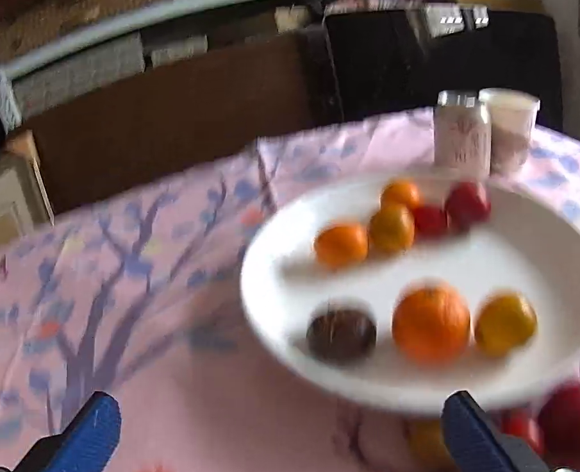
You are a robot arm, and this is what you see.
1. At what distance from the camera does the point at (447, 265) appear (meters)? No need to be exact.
0.28 meters
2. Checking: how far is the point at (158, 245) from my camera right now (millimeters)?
389 millimeters
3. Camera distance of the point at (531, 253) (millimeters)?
268 millimeters
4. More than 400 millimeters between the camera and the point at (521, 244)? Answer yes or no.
No
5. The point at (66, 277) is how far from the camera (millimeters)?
365 millimeters
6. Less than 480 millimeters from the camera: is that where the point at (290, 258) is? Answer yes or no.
Yes
